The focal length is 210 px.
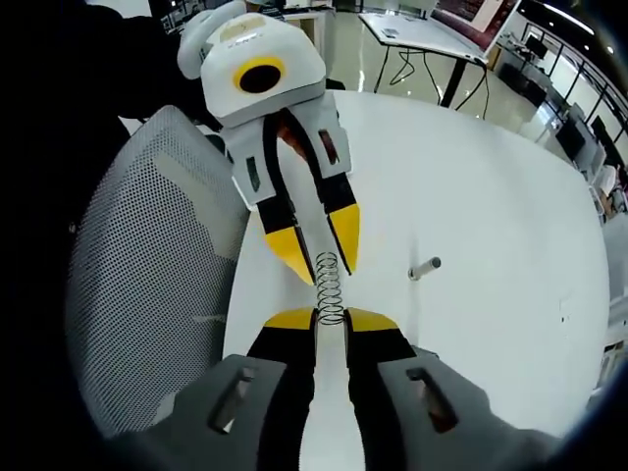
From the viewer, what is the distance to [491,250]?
0.234 metres

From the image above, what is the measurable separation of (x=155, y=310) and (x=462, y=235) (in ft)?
1.270

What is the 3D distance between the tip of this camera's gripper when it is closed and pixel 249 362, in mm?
76

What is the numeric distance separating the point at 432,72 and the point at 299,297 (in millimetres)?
2480

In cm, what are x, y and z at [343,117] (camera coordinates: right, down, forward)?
(4.0, -20.7, 35.5)

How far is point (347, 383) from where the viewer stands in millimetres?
171

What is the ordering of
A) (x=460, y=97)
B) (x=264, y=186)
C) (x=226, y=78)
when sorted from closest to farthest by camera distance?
(x=226, y=78) → (x=264, y=186) → (x=460, y=97)

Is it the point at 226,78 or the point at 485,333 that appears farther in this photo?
the point at 485,333

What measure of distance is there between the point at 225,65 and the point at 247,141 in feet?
0.199

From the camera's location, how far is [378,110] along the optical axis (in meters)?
0.366

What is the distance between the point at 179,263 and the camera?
0.182 m

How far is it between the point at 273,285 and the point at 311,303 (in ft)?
0.157

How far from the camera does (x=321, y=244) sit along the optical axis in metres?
0.244

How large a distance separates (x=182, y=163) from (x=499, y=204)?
0.474m

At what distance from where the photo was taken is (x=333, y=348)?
0.623ft

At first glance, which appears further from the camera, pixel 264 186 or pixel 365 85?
pixel 365 85

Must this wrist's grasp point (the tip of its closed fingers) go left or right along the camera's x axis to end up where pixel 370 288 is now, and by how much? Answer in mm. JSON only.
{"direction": "right", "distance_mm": 49}

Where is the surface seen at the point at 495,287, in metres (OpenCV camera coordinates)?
(0.243, 0.086, 0.209)

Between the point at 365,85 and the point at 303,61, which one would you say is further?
the point at 365,85

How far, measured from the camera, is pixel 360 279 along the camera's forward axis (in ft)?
0.738

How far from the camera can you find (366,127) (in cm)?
34.1

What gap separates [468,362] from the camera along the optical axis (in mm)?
167

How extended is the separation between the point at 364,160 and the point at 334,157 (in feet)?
0.626

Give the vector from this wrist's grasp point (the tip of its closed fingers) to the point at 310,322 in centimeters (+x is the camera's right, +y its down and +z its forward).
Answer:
(-1.0, -1.4, -3.0)

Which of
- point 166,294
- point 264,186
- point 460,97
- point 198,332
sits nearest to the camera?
point 264,186

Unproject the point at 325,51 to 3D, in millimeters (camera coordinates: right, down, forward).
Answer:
(26, -1802, 1583)

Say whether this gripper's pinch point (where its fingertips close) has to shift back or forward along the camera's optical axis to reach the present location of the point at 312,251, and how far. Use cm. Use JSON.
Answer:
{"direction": "forward", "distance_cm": 11.5}
